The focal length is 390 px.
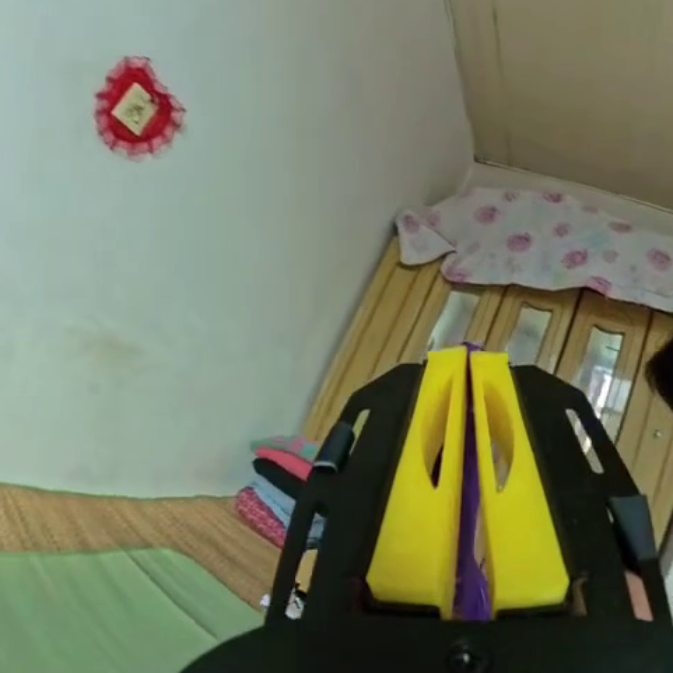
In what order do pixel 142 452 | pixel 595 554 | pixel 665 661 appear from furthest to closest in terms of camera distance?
pixel 142 452 → pixel 595 554 → pixel 665 661

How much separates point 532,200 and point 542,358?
0.99 meters

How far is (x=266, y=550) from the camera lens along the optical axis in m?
1.47

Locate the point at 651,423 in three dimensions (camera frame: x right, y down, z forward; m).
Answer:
(1.521, 0.428, 1.482)

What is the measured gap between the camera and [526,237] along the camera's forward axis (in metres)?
1.98

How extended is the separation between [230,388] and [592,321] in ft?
5.83

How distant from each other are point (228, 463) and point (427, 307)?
1.26 m

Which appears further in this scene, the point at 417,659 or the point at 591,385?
the point at 591,385

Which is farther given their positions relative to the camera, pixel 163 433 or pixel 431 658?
pixel 163 433

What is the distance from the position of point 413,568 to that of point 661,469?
2.11m

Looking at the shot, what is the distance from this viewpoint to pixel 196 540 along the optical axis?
4.377ft

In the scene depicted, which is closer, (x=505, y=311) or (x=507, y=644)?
(x=507, y=644)

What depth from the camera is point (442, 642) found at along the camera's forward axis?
0.147 ft

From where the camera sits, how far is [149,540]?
3.932 feet

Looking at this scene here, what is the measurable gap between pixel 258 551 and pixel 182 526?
0.996 feet

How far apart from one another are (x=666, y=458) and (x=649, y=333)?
2.205ft

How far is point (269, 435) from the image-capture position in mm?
1880

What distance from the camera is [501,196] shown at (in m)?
2.16

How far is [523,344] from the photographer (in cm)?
188.2

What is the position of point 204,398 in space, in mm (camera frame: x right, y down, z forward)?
(-509, 221, 1503)

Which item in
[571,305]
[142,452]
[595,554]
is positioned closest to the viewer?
[595,554]

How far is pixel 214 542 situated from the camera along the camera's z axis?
1379 mm

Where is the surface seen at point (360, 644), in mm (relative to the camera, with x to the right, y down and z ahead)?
(0, 44, 48)
